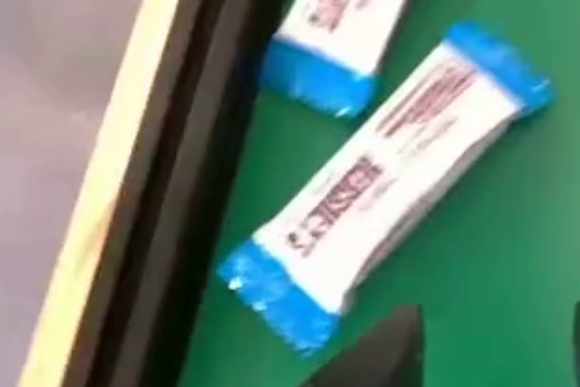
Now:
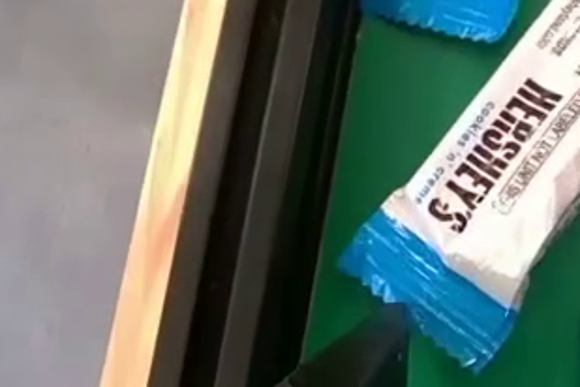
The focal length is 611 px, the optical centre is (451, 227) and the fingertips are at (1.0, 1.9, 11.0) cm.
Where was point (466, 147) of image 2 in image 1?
[316, 199]
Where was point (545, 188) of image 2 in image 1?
[364, 234]
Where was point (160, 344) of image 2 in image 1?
[84, 320]
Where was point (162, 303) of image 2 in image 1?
[89, 287]
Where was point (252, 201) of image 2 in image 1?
[162, 216]
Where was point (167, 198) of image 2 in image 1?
[99, 210]
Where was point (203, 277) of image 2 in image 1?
[120, 272]
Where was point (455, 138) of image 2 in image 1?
[310, 191]
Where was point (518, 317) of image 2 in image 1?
[342, 320]
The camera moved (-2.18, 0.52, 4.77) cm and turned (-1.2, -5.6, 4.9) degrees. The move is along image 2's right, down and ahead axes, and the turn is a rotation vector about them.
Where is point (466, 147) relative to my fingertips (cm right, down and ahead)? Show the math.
Match in image 1: (316, 199)
Lens distortion: small
Corrected for the turn = (316, 199) rotated by (1.2, 5.6, -4.9) degrees = (375, 196)
Parallax in x = 375 - 466 = -91 px
Pixels from centre = 375 - 451 = -76 px
Depth = (focal length * move right - pixels from centre * move ahead) / parallax = (611 * (-2.18) - (-76) * 4.77) / (-91) = (-1331.98 - (-362.52)) / (-91) = -969.46 / (-91) = 10.7 cm
Right of the camera = (x - centre x) * depth / focal length = (466 - 451) * 10.7 / 611 = 0.3 cm
Down from the camera = (y - centre y) * depth / focal length = (147 - 227) * 10.7 / 611 = -1.4 cm
From the fingertips = (right, down, depth) - fingertips = (0.3, -1.4, 10.7) - (1.0, 1.9, 11.0) = (-0.7, -3.3, -0.3) cm
Would the fingertips close on that exact spot? no
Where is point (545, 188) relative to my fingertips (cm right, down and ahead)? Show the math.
Match in image 1: (364, 234)
Lens distortion: small
Corrected for the turn = (364, 234) rotated by (1.2, 5.6, -4.9) degrees = (425, 226)
Parallax in x = 425 - 545 = -120 px
Pixels from centre = 425 - 451 = -26 px
Depth = (focal length * move right - pixels from centre * move ahead) / parallax = (611 * (-2.18) - (-26) * 4.77) / (-120) = (-1331.98 - (-124.02)) / (-120) = -1207.96 / (-120) = 10.1 cm
Right of the camera = (x - centre x) * depth / focal length = (545 - 451) * 10.1 / 611 = 1.6 cm
Down from the camera = (y - centre y) * depth / focal length = (188 - 227) * 10.1 / 611 = -0.6 cm
From the fingertips = (right, down, depth) - fingertips = (1.6, -0.6, 10.1) - (1.0, 1.9, 11.0) = (0.6, -2.5, -0.9) cm
Would the fingertips close on that exact spot? no
